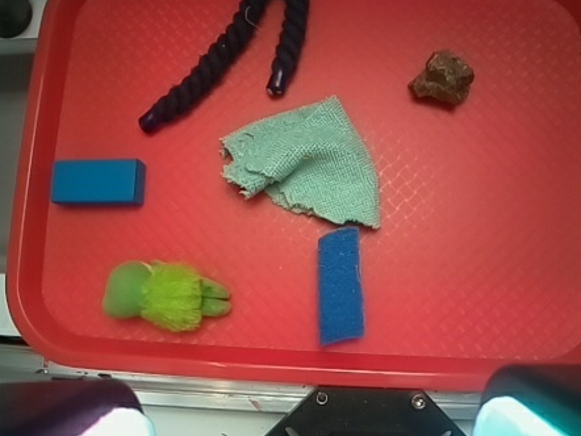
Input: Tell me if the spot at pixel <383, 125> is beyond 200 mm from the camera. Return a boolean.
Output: true
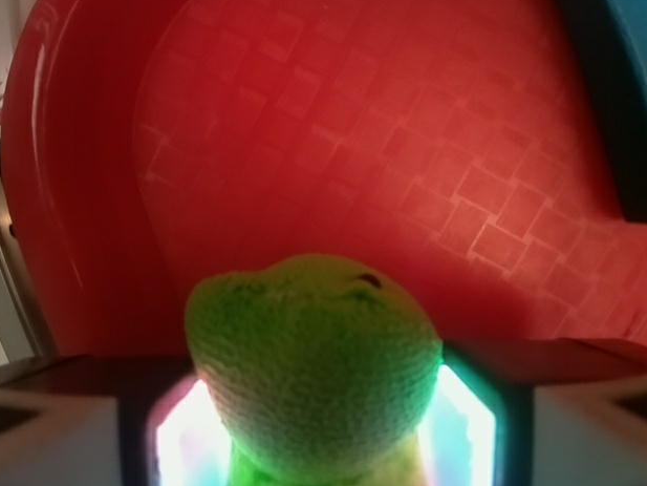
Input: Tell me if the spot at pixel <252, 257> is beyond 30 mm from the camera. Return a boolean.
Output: true
